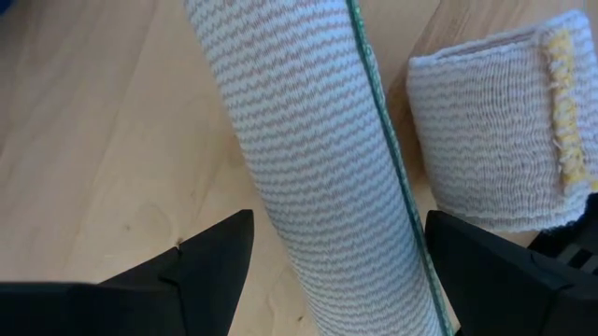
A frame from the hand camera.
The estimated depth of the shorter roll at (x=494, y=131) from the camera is 8.6 cm.
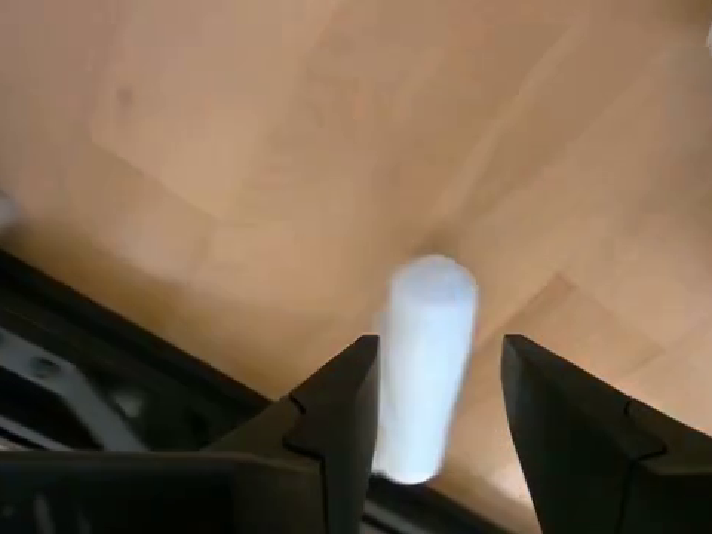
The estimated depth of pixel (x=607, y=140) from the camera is 11.8 cm.
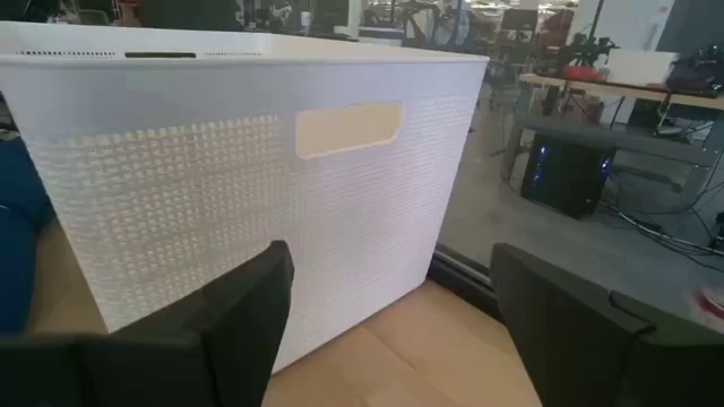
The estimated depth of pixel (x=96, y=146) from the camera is 12.9 cm.
